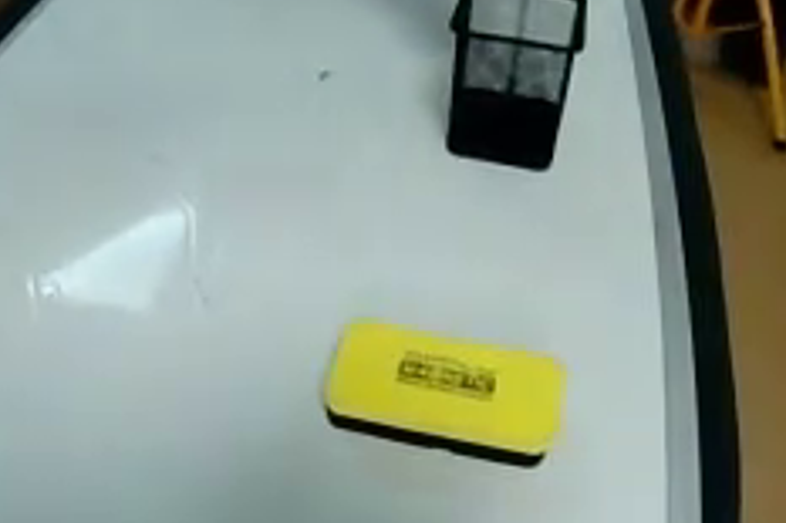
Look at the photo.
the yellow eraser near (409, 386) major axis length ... 10.8 centimeters
